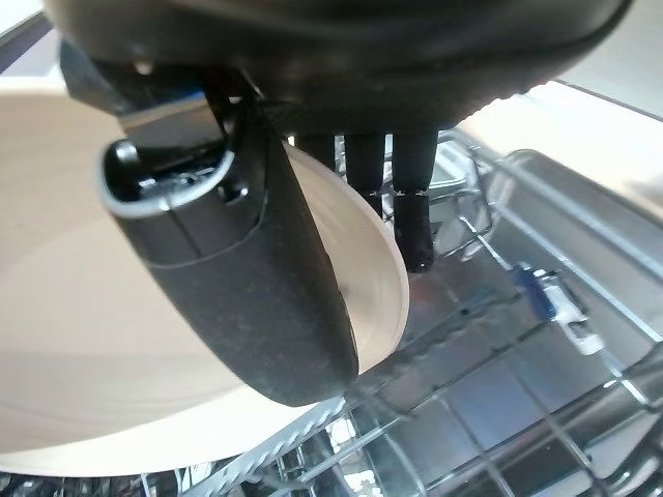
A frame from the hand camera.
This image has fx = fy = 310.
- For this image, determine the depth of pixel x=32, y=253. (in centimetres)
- Approx. 10.8 cm.
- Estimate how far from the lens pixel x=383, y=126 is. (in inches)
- Approx. 3.0 in.
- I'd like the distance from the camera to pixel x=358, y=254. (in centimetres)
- Approx. 11.2 cm.
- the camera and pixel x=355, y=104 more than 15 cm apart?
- No.
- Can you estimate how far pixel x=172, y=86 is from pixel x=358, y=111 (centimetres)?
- Approx. 3.6 cm.
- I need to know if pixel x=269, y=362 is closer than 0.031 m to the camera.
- No.
